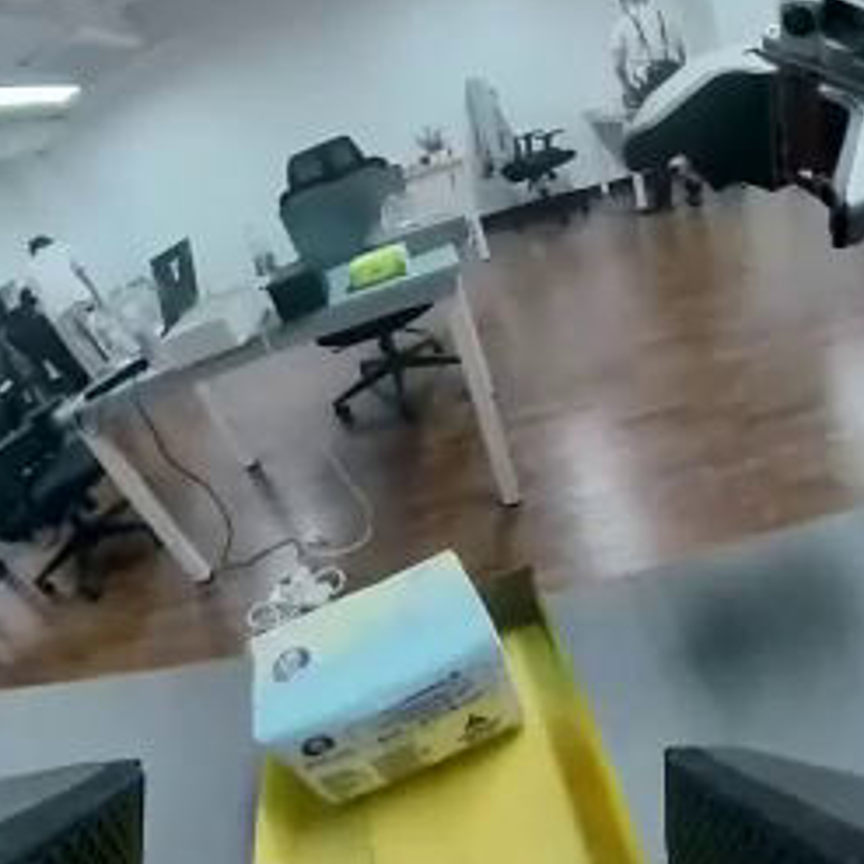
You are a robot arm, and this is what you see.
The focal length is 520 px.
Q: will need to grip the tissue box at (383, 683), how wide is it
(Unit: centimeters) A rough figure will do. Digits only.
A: 13
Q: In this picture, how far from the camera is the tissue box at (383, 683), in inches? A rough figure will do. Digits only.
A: 10
